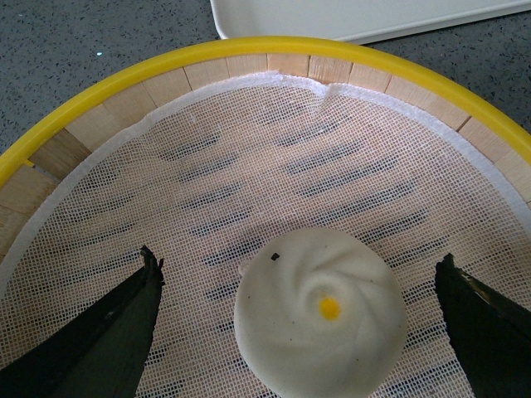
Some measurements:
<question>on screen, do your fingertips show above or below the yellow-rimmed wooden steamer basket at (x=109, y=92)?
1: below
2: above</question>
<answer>1: below</answer>
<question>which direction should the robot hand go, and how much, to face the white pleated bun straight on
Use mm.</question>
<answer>right by 6 mm; down by 4 mm</answer>
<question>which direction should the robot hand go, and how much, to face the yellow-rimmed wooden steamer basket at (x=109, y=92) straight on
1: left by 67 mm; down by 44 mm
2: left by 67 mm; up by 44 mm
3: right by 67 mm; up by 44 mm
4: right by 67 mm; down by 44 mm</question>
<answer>2: left by 67 mm; up by 44 mm</answer>
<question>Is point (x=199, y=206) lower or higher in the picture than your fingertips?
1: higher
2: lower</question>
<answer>1: higher</answer>
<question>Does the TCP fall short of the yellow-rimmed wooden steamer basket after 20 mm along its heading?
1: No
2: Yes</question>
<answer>2: Yes</answer>
